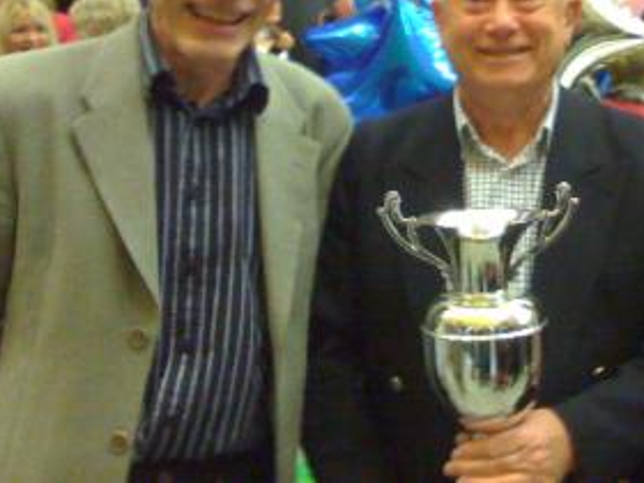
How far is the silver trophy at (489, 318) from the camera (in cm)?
212.3
